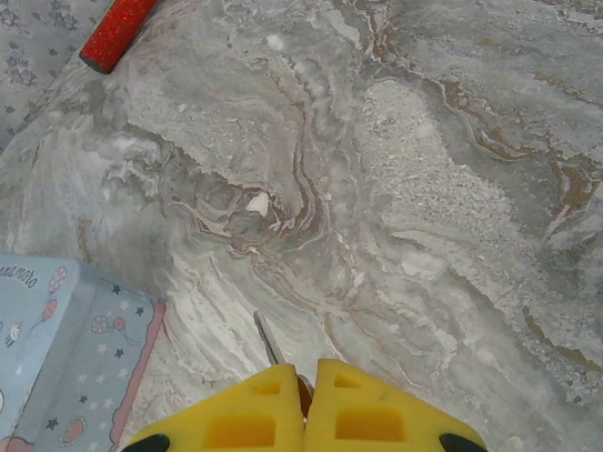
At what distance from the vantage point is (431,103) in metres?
0.284

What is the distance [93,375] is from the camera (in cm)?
27.1

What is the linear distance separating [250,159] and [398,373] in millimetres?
204

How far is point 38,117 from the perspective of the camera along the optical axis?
62.6 cm

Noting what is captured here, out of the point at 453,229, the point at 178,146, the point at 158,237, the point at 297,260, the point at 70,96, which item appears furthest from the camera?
the point at 70,96

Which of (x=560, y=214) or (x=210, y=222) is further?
(x=210, y=222)

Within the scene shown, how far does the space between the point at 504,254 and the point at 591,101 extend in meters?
0.099

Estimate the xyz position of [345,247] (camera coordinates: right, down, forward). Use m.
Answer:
(0.027, 0.013, 0.268)

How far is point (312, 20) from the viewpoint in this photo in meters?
0.393

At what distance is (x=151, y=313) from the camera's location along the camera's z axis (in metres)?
0.311

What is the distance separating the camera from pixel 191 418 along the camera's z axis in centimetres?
6.9

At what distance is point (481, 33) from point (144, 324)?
30.6cm

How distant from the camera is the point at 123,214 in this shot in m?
0.404

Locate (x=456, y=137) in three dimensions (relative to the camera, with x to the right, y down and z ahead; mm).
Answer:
(95, -54, 264)

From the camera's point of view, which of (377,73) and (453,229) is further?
(377,73)

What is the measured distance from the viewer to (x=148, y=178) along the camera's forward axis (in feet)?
1.347

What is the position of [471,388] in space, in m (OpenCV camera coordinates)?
(0.079, 0.075, 0.201)

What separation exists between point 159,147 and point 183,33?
175 mm

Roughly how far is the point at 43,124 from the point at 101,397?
1.555ft

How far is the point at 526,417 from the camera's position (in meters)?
0.185

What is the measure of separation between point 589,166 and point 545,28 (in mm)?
105

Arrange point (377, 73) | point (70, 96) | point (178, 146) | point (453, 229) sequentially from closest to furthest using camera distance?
point (453, 229) → point (377, 73) → point (178, 146) → point (70, 96)

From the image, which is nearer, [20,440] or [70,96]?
[20,440]
